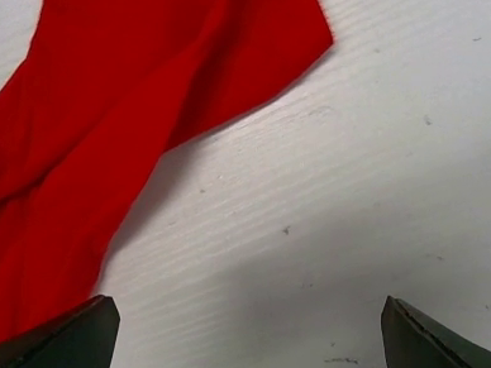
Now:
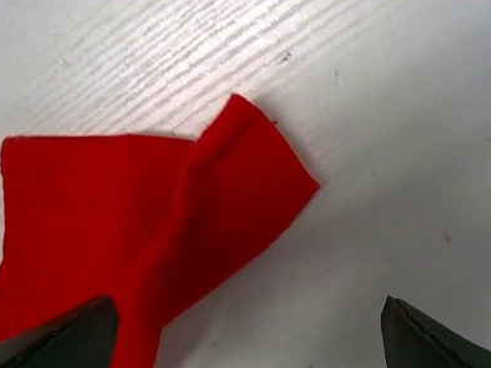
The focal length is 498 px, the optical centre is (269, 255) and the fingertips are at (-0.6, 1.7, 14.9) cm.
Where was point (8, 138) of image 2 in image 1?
out of view
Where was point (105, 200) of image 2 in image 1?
[139, 17]
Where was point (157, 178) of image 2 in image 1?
[192, 3]
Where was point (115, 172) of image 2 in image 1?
out of view
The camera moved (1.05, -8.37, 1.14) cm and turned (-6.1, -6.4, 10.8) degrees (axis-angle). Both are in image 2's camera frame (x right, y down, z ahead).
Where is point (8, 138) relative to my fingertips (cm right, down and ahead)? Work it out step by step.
Same point in image 1: out of view, so can't triangulate
Estimated depth ≈ 17.6 cm
Right of the camera ≈ -9.4 cm
Down from the camera ≈ -4.2 cm
Offset = (right, down, depth) − fingertips = (-9.4, -4.2, 17.6) − (-0.6, 1.7, 14.9) = (-8.8, -5.9, 2.7) cm
Would the fingertips close on that exact spot? no
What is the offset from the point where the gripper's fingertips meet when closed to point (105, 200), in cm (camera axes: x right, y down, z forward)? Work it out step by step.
Same point in image 1: (139, 17)
Lens distortion: small
With the camera's turn undone = (139, 17) rotated by (6.1, 6.4, -10.8) degrees = (143, -19)
Parallax in y = -19 − 200 = -219 px
Pixels from centre = -19 − 255 = -274 px
Depth = (focal length × move down − pixels from centre × move ahead) / parallax = (498 × (-8.37) − (-274) × 1.14) / (-219) = (-4168.26 − (-312.36)) / (-219) = -3855.9 / (-219) = 17.6 cm
Right of the camera = (x − centre x) × depth / focal length = (105 − 269) × 17.6 / 498 = -5.8 cm
Down from the camera = (y − centre y) × depth / focal length = (200 − 255) × 17.6 / 498 = -1.9 cm
Offset = (right, down, depth) − fingertips = (-5.8, -1.9, 17.6) − (-0.6, 1.7, 14.9) = (-5.2, -3.6, 2.7) cm
Would the fingertips close on that exact spot? no
